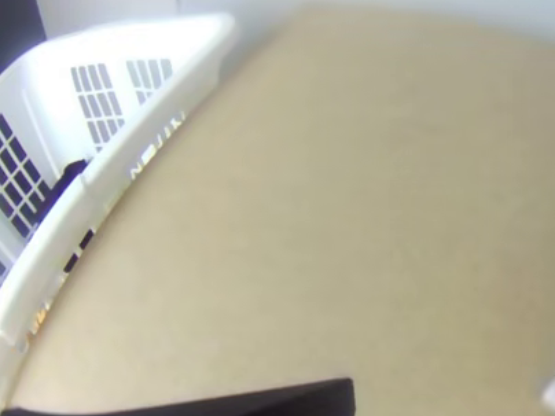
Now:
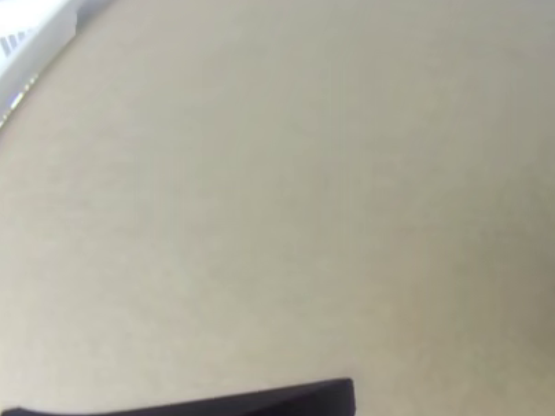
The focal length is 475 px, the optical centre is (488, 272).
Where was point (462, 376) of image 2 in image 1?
out of view
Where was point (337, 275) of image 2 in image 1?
[534, 360]
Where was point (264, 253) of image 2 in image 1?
[468, 334]
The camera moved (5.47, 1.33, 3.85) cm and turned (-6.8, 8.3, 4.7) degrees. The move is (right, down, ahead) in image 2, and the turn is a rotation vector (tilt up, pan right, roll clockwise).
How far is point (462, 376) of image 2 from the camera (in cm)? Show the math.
In image 1: out of view, so can't triangulate
Depth by eye ≈ 18.3 cm
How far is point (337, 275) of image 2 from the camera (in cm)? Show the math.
In image 1: (534, 360)
Lens distortion: too large to triangulate
Depth by eye ≈ 19.2 cm
